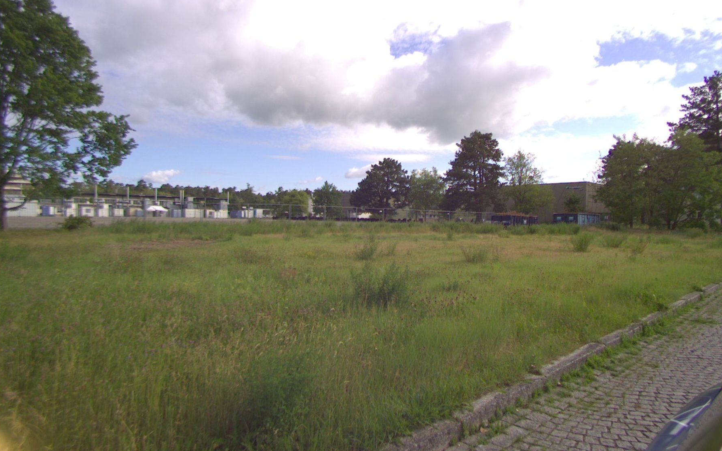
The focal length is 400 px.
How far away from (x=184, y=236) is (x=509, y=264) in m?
14.9

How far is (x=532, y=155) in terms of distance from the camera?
3044 inches

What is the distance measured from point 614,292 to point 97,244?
50.8 ft

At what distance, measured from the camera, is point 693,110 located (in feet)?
169

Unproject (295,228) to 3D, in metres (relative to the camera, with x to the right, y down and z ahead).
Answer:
(-4.39, 0.18, 26.86)

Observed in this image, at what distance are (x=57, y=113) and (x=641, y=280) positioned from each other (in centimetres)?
2198

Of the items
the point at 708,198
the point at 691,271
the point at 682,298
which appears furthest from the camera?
the point at 708,198

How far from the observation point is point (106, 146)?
2061cm

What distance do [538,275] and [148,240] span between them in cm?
1613

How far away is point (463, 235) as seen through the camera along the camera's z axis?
82.7ft

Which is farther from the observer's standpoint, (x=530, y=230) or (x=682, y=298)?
(x=530, y=230)

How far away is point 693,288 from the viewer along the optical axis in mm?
8196

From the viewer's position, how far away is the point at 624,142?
43902 mm

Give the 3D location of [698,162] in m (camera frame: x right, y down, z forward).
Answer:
(32.31, -5.80, 38.38)

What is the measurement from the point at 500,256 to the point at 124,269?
1090cm

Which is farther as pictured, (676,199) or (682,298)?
(676,199)

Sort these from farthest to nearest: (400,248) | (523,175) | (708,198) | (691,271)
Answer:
1. (523,175)
2. (708,198)
3. (400,248)
4. (691,271)

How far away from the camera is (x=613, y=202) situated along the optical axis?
42.3m

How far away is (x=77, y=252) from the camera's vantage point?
12.0 metres

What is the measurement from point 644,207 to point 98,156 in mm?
45878

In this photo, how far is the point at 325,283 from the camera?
8.12m

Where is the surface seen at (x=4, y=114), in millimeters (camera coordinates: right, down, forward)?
(-16468, -4910, 18506)

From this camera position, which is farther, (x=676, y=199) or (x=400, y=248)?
(x=676, y=199)
